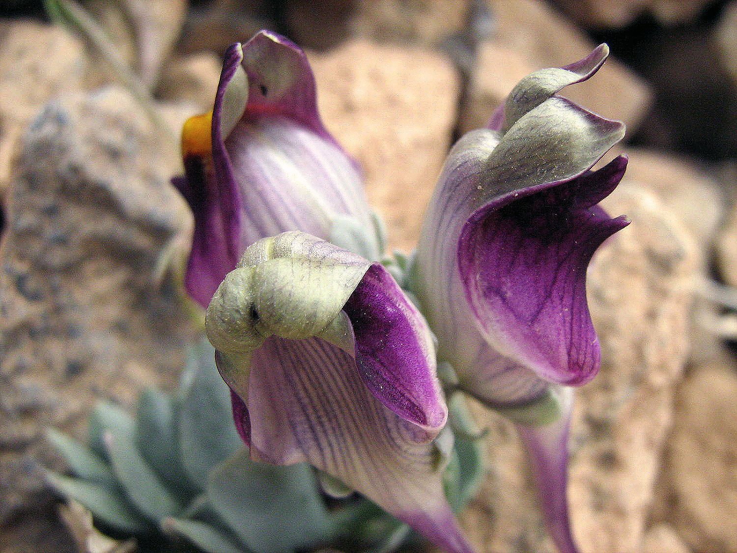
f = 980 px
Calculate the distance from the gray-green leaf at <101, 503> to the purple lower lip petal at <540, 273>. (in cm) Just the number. 3.4
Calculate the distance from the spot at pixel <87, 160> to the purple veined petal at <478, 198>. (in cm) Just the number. 4.2
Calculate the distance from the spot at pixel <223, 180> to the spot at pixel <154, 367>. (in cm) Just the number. 3.5
